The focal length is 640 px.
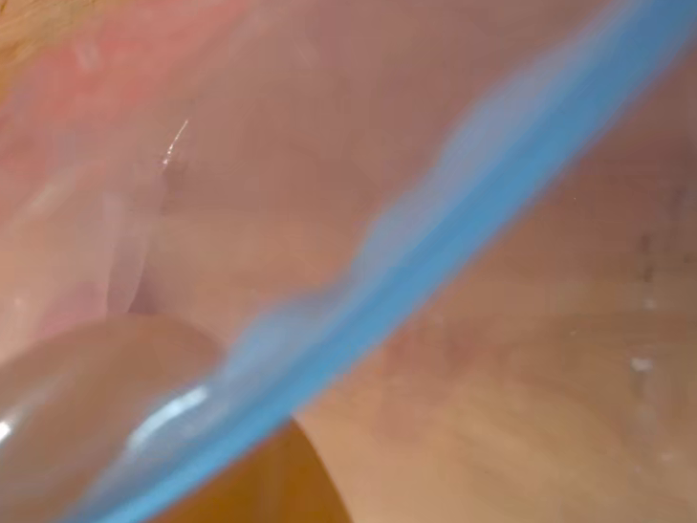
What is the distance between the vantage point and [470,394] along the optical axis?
0.267m

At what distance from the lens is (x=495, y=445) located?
26.0cm

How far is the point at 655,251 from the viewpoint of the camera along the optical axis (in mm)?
254

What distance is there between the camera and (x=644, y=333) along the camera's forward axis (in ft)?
0.821

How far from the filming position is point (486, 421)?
263mm

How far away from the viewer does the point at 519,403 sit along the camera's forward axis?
261 mm

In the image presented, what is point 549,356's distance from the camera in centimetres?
26.0

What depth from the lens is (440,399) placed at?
272 mm

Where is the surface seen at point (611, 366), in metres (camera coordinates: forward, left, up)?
(0.252, -0.081, -0.032)

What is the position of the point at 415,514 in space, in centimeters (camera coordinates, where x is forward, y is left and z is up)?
(26.6, -2.1, -9.0)

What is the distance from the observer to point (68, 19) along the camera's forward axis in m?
0.428
